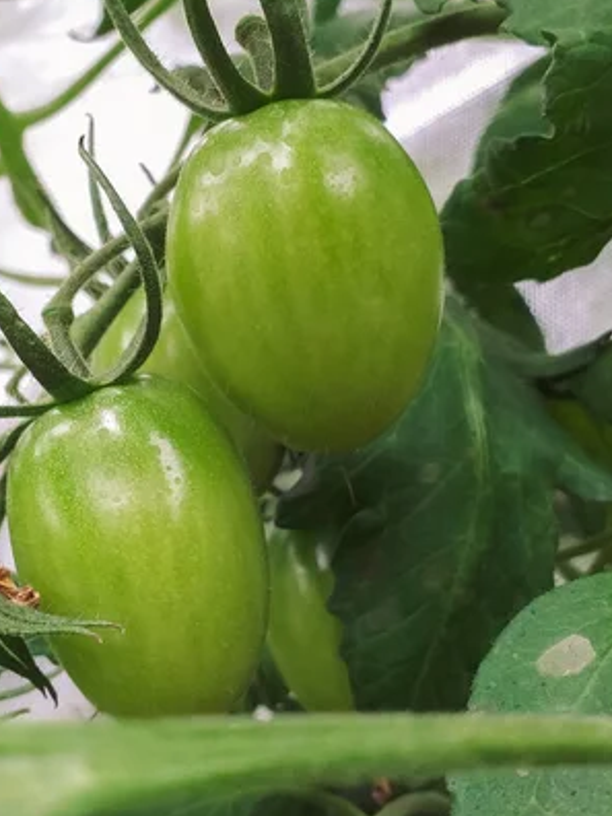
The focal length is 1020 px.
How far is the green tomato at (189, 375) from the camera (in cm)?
14.0
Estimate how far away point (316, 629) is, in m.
0.160
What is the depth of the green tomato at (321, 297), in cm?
11.3
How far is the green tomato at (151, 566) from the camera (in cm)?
11.2
